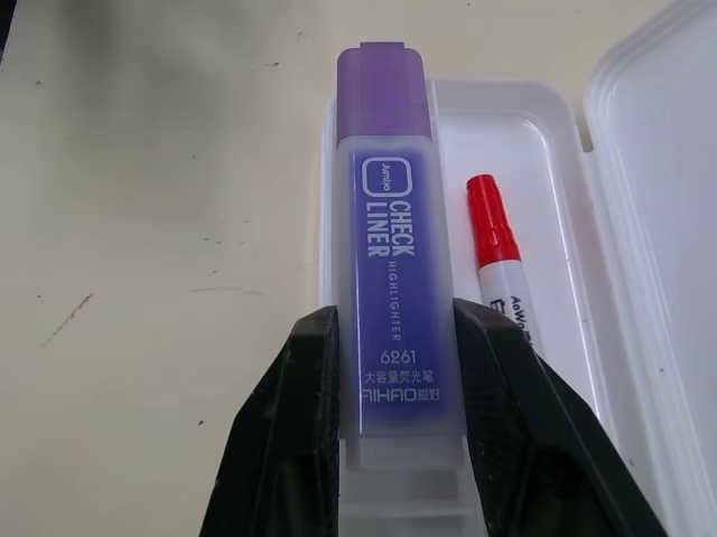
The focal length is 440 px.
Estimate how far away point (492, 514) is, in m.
0.070
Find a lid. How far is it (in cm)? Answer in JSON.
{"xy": [382, 101], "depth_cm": 11.5}
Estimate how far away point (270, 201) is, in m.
0.166
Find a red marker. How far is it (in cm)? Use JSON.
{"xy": [504, 285], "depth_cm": 14.7}
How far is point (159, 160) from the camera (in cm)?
16.9
